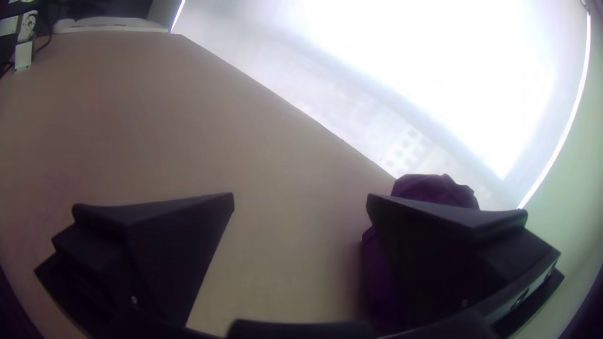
the point at (332,113) to the point at (238,193) depth separation (millimeters): 511
far object the point at (122,132) vs the point at (157,299): point at (122,132)
the point at (380,302) depth value (millimeters): 166
the point at (285,229) distance to camera (millimeters): 235
lens-to-point at (347,175) distance (millimeters): 415
the point at (122,132) distance from the point at (285,229) (millimeters): 248
distance from the point at (157,299) to the point at (332,113) (millimeters): 750
direct distance the point at (347,175)–the point at (380,302) (millimeters): 269
